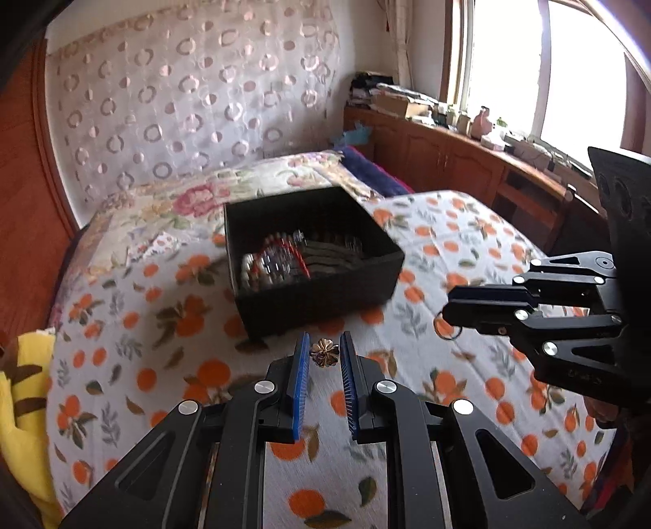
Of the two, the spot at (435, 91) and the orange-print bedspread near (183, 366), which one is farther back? the spot at (435, 91)
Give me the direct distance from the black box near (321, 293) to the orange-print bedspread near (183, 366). around 4.9 inches
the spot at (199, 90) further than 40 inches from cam yes
